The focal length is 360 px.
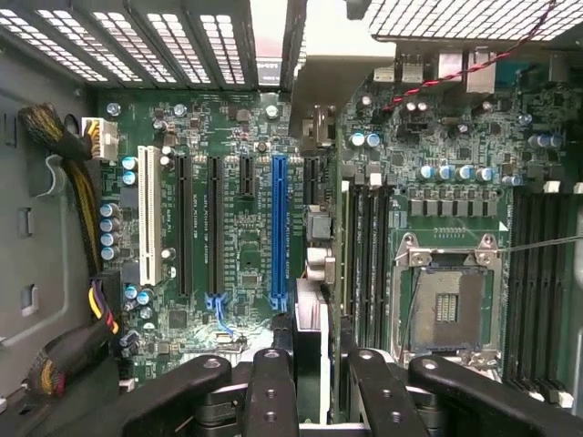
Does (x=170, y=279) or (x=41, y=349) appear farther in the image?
(x=170, y=279)

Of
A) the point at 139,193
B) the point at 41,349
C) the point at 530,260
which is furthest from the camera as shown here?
the point at 530,260

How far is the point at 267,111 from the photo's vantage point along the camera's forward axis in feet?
0.753

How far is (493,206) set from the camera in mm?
235

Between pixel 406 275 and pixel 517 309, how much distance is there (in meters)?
0.084

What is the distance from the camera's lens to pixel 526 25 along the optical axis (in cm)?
17.9

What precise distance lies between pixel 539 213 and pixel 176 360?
0.864 feet

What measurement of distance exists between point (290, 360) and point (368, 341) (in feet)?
0.474

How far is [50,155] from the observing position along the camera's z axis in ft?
0.607

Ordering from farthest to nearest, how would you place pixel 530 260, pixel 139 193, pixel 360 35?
pixel 530 260
pixel 139 193
pixel 360 35

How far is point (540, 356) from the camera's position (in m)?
0.248

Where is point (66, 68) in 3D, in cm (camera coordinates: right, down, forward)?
(-11.9, -8.2, 18.9)

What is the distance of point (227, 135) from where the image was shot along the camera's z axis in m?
0.230

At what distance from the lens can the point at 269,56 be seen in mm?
179

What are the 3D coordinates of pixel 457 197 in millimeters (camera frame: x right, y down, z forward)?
(112, -17, 239)

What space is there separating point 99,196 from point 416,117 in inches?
8.29

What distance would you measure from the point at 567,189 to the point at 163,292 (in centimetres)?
26.8

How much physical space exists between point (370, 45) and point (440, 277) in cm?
19.2

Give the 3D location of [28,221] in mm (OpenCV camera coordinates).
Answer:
(-128, -1, 174)

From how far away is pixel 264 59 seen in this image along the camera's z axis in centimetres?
18.3

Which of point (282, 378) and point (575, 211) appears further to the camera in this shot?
point (575, 211)

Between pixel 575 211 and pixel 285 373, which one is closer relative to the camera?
pixel 285 373

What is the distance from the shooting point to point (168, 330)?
0.236 metres
